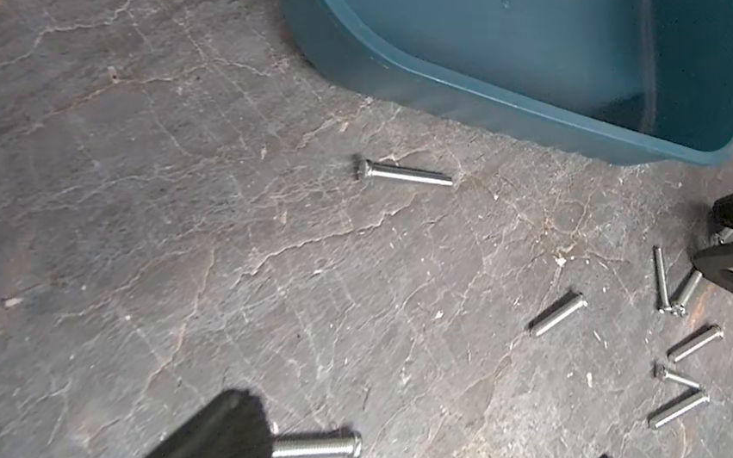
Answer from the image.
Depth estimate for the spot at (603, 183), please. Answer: 30.0 cm.
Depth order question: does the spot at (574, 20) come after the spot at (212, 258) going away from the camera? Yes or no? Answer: Yes.
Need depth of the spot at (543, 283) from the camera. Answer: 27.8 cm.
